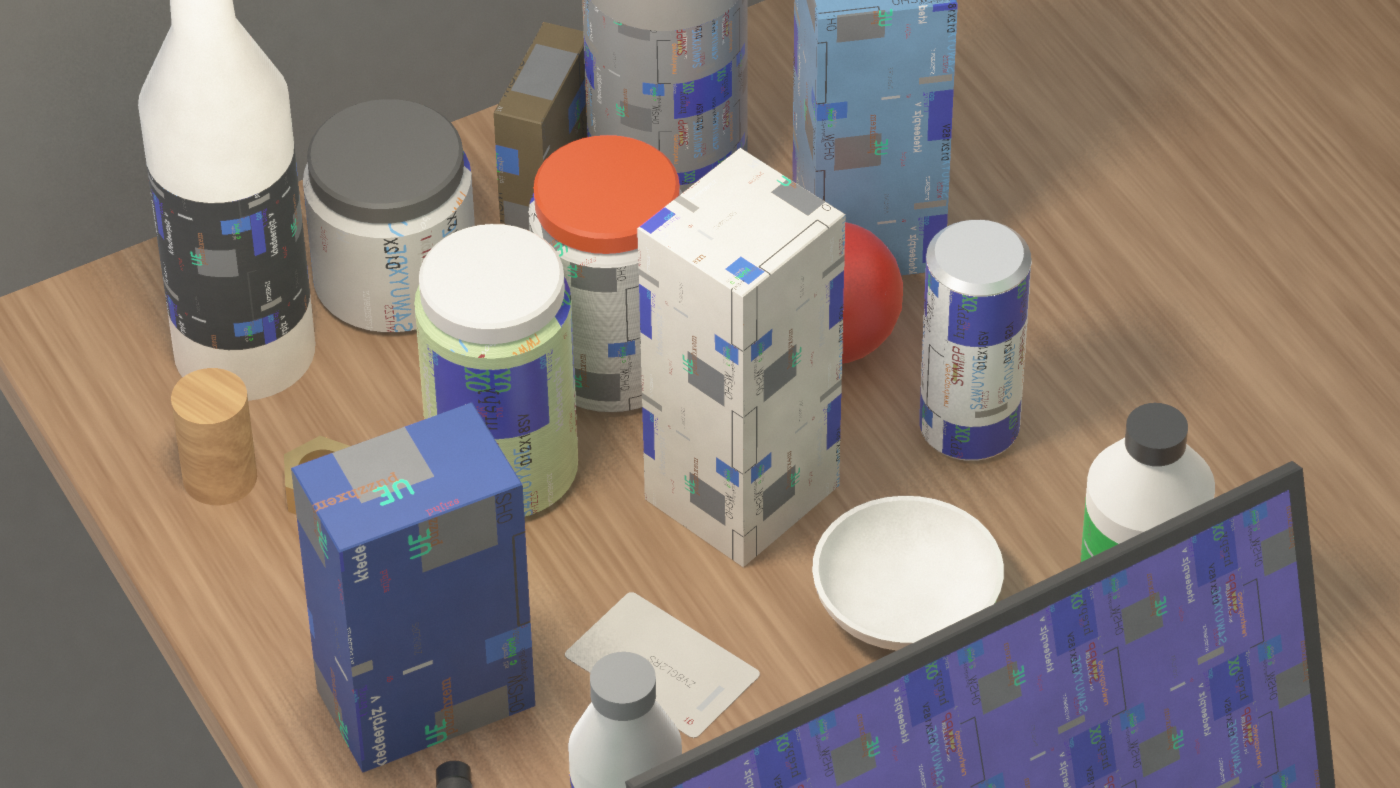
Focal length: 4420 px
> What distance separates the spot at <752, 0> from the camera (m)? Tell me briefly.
2.76 meters.
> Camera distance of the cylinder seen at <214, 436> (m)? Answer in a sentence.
The depth is 2.26 meters.
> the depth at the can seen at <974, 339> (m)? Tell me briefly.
Estimated at 2.24 meters.
